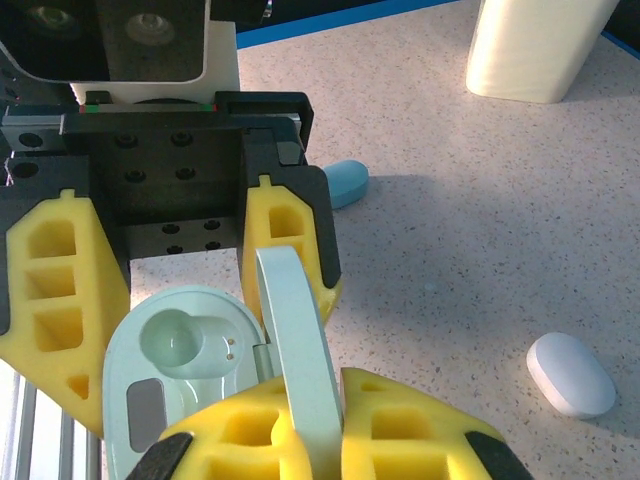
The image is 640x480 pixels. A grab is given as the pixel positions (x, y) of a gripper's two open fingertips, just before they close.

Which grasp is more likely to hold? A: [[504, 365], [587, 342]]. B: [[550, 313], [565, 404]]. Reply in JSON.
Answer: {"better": "A", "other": "finger_hits_object"}

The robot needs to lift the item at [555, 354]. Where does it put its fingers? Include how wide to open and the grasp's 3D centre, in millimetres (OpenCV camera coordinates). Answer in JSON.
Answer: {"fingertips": [[500, 364], [623, 383]], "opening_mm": 86, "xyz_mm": [178, 96, 289]}

